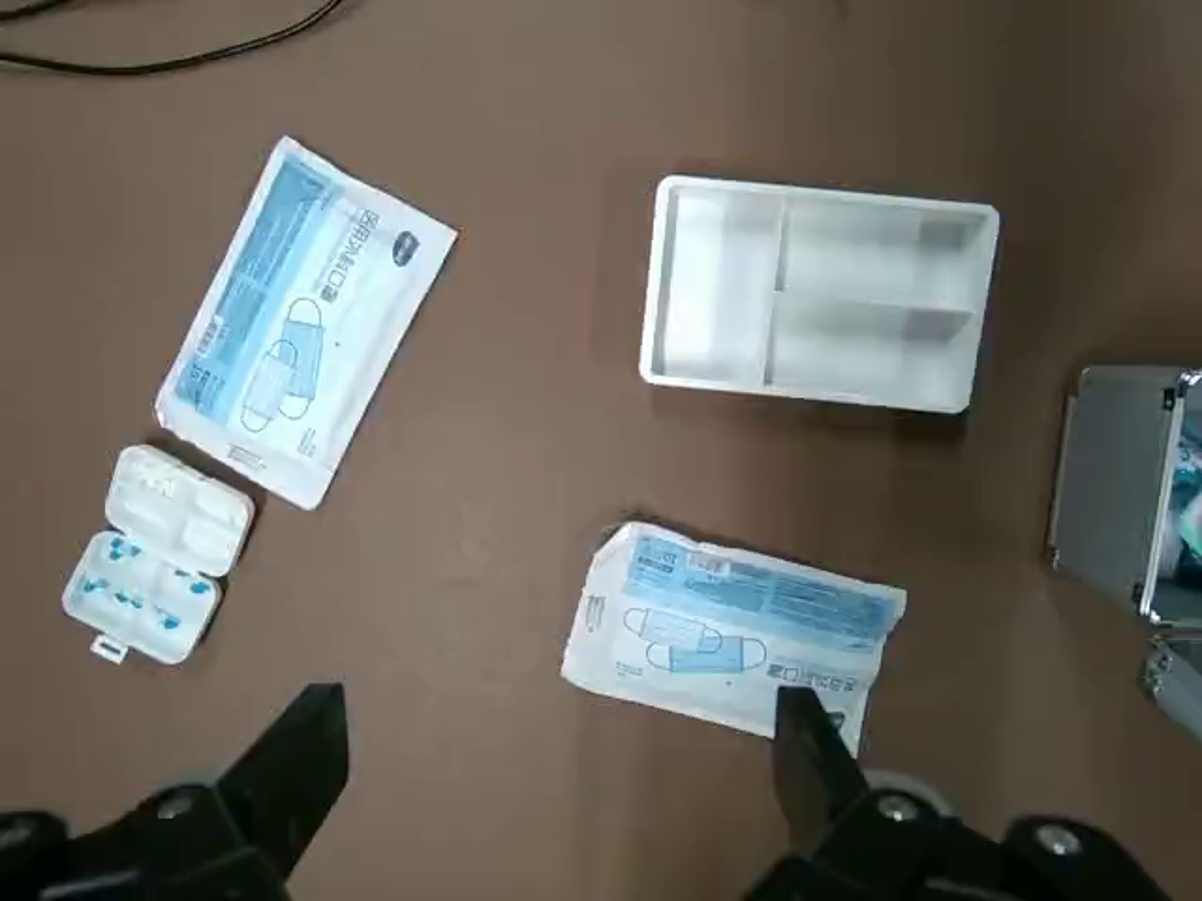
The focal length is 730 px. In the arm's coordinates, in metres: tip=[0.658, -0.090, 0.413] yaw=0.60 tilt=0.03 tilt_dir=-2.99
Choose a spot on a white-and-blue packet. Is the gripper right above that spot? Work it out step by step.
White-and-blue packet: pixel (737, 626)
Spot straight below the gripper: (616, 465)
Gap right in the image ≈ 0.094 m
Gap up in the image ≈ -0.123 m
Image right, in the arm's axes = (cos(yaw), sin(yaw)) = (cos(0.60), sin(0.60)) = (0.825, 0.565)
Image up, in the arm's axes = (-sin(yaw), cos(yaw)) = (-0.565, 0.825)
Move = gap right × image right + gap up × image up = 0.094 × (0.825, 0.565) + (-0.123) × (-0.565, 0.825) = (0.147, -0.048) m
Target = tip + move = (0.658, -0.090) + (0.147, -0.048) = (0.805, -0.138) m
Length of the move = √(0.147² + (-0.048)²) = 0.155 m
Lined up (within 0.02 m)? 0.155 ≥ 0.02, so no
